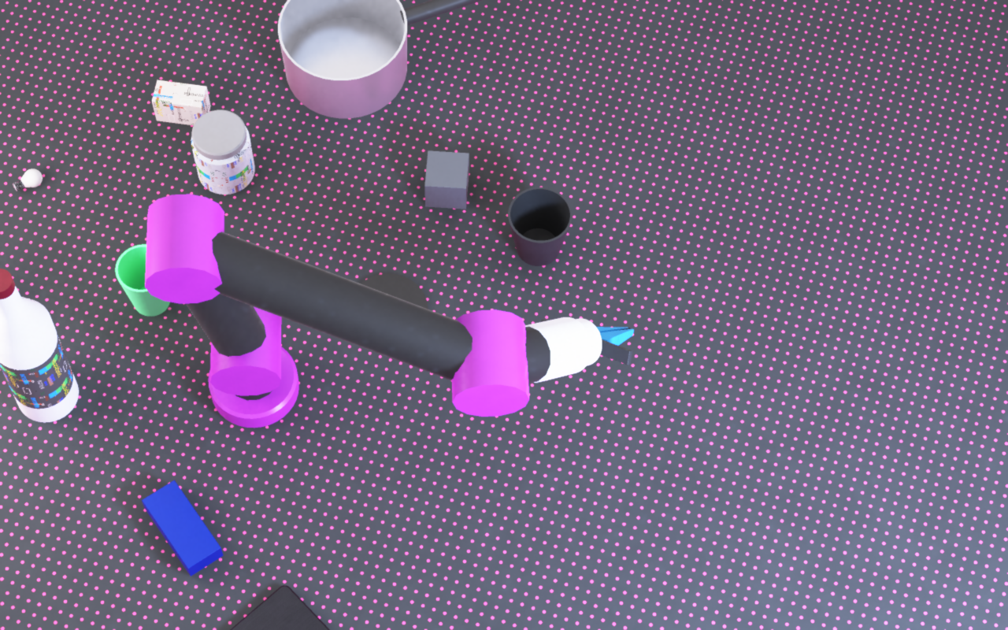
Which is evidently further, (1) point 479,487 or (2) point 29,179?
(2) point 29,179

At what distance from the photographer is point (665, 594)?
7.987 ft

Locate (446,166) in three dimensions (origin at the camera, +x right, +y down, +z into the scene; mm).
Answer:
(-75, -192, 2638)

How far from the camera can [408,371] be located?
2563 mm

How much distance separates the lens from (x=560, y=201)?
8.510 feet

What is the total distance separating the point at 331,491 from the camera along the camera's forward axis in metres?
2.49

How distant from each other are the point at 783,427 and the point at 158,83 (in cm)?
93.1

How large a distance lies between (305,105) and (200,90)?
0.14 metres

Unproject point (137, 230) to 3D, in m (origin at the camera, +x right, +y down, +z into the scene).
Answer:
(-0.476, -0.110, 2.649)

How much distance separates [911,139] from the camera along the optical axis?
273.2 cm

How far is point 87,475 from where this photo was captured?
2.49m

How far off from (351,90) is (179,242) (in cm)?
55.5

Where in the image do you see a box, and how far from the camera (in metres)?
(179, 102), 2.681 metres

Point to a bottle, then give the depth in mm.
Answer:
(33, 357), 2370 mm

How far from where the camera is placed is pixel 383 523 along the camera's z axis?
2.47 metres

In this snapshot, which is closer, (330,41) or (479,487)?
(479,487)

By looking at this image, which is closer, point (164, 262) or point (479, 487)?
point (164, 262)

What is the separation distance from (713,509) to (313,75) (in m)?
0.76

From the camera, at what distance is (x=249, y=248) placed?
221.1cm
